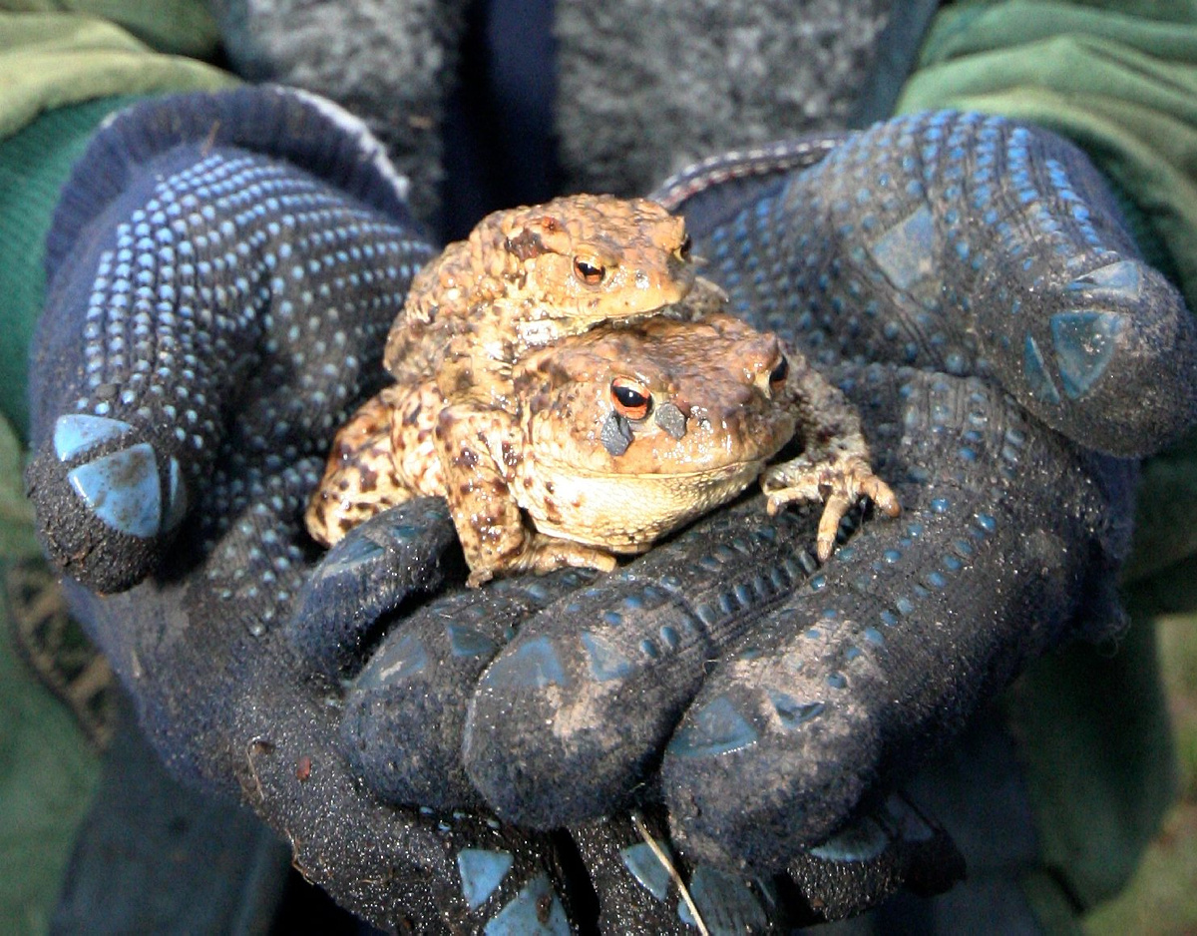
Let me know the depth of the brown toad near <608, 448>. In cm, please.
Answer: Roughly 21.1 centimetres.
